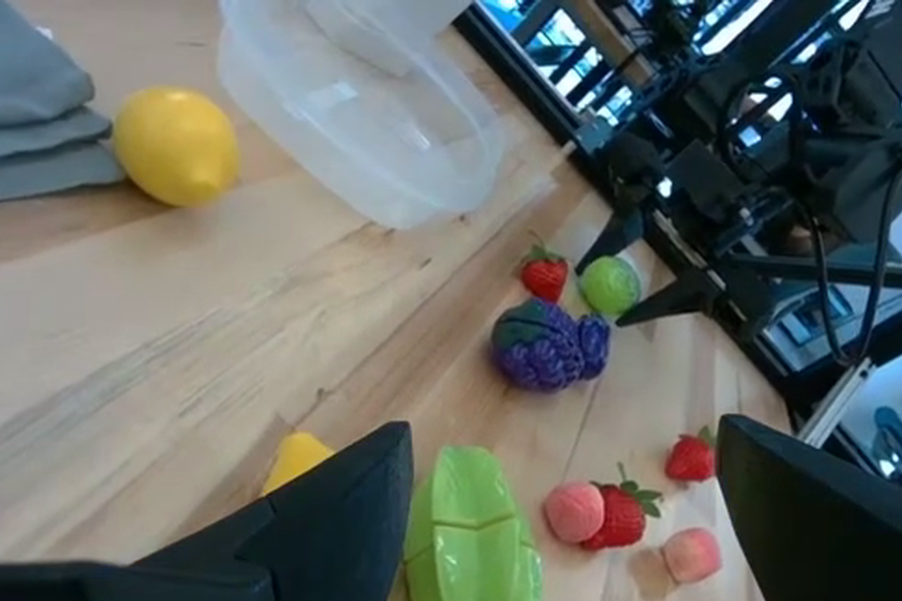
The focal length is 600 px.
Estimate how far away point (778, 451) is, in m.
0.09
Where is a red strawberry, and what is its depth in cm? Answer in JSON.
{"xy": [631, 501], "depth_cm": 31.6}
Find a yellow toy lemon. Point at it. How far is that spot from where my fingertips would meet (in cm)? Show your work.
Where the fingertips would meet: pixel (562, 445), depth ~ 11.0 cm
Yellow toy lemon: pixel (173, 128), depth ~ 22.1 cm
Forward = object depth - fingertip depth = 22.1 - 11.0 = 11.1 cm
Right of the fingertips ~ -13.4 cm
Down from the fingertips ~ -9.8 cm
Distance = sqrt(forward**2 + right**2 + down**2) = sqrt(11.1**2 + (-13.4)**2 + (-9.8)**2) = 20.0 cm
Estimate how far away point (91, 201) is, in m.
0.22
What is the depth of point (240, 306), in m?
0.24
